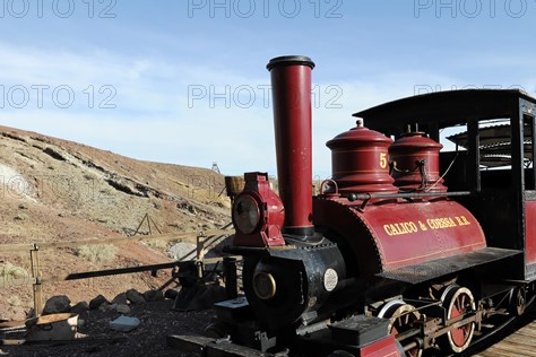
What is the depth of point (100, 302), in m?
9.27
